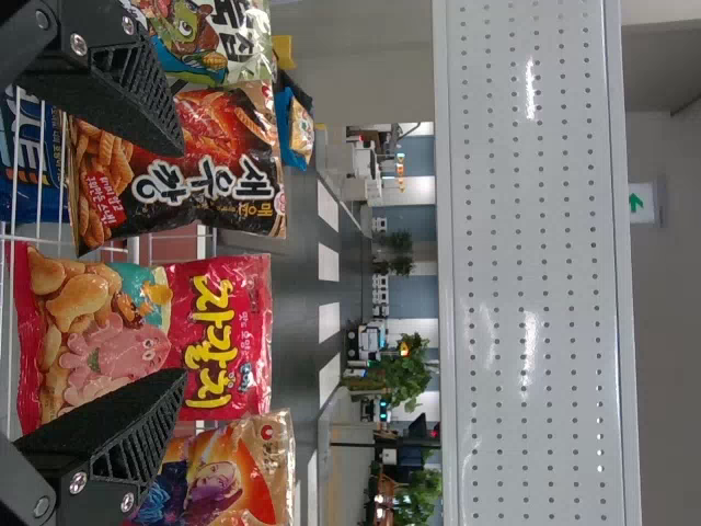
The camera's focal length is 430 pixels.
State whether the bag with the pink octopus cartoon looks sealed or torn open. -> Sealed
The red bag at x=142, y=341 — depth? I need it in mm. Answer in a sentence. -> The red bag at x=142, y=341 has a depth from the camera of 368 mm.
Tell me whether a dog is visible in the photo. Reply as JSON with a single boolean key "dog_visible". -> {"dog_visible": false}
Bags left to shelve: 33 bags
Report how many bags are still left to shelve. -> 33 bags
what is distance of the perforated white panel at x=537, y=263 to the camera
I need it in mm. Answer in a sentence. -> The picture puts the perforated white panel at x=537, y=263 at a depth of 443 mm.
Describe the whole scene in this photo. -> The image is turned on its side and shows colorful Korean snack bags on a wire rack, with two black gripper fingers reaching in from the edge. A white panel full of small holes runs across the view. Behind it is a large indoor space with a dark floor marked with white stripes, some green plants and a green exit-style sign.
